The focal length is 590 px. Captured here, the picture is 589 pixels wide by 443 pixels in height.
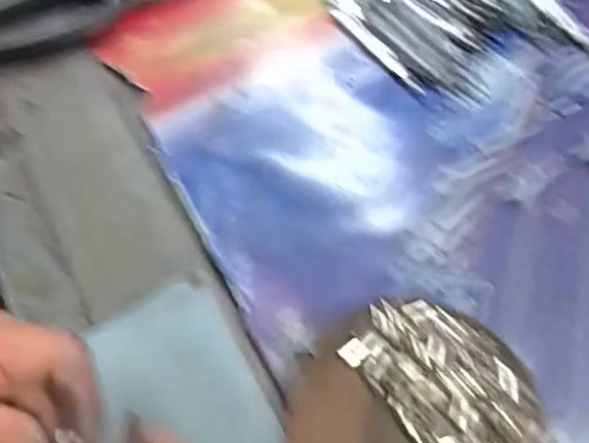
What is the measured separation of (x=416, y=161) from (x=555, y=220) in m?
0.085

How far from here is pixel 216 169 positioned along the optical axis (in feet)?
1.158

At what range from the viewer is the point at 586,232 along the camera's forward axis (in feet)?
1.098

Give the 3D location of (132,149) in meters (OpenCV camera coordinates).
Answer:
(-0.099, -0.045, 0.359)

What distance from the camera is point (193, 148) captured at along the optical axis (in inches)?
14.09

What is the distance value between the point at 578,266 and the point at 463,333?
0.083 meters

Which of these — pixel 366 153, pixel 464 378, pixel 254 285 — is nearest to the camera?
pixel 464 378

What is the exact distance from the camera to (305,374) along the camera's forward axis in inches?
11.97

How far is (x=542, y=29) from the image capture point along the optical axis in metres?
0.387

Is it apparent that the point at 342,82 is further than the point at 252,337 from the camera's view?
Yes

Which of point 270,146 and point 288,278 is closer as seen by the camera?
point 288,278

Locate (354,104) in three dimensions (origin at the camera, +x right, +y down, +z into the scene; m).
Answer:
(0.039, -0.076, 0.374)

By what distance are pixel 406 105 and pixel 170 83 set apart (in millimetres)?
154

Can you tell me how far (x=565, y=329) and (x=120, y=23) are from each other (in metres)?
0.331

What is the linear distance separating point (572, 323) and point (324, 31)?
0.767 feet

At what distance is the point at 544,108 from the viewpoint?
1.209 feet

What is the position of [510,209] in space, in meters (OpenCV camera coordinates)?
(0.124, -0.008, 0.341)

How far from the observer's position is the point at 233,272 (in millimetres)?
326

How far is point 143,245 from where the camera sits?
0.336 metres

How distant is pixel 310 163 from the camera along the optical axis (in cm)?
35.6

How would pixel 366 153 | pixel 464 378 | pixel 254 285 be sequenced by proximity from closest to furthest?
pixel 464 378 < pixel 254 285 < pixel 366 153

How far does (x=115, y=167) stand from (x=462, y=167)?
0.210 metres

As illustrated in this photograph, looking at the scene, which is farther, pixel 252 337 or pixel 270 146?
pixel 270 146
